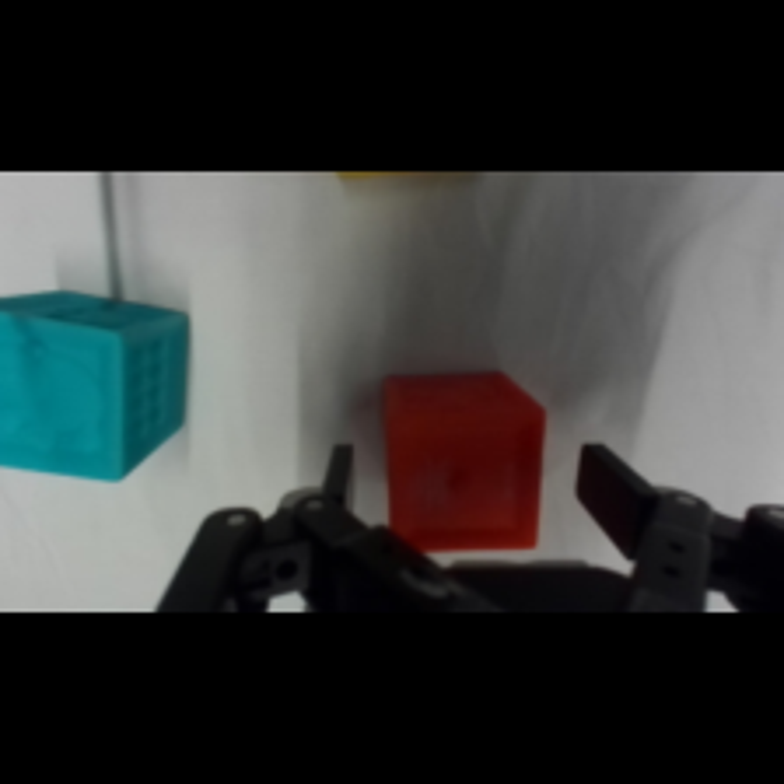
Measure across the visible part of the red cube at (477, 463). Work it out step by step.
Physical size ~ 5.3 cm
Opposite edges: (390, 463), (540, 463)
Apparent size = 540 - 390 = 150 px
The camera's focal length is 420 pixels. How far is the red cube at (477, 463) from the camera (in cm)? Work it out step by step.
Distance from the camera = focal length * physical size / apparent size = 420 * 5.3 / 150 = 14.8 cm
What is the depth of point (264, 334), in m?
0.19
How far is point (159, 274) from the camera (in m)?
0.18
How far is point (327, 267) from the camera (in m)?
0.18
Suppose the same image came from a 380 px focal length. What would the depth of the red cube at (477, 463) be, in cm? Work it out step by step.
Distance from the camera = focal length * physical size / apparent size = 380 * 5.3 / 150 = 13.4 cm
